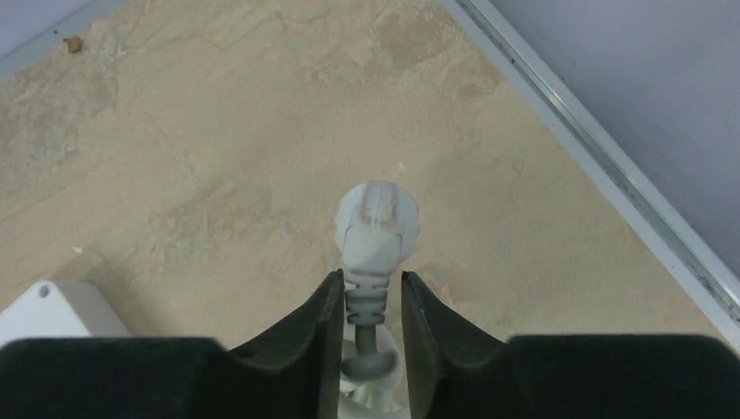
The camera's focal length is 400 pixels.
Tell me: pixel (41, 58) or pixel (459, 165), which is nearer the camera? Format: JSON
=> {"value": "pixel (459, 165)"}
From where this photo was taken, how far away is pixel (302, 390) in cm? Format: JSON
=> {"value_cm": 6.2}
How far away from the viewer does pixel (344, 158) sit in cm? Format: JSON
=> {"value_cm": 25.2}
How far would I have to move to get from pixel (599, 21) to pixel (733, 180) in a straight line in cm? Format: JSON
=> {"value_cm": 12.1}
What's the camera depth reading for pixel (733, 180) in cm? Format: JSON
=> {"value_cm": 22.2}
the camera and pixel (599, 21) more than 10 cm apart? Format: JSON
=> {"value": true}
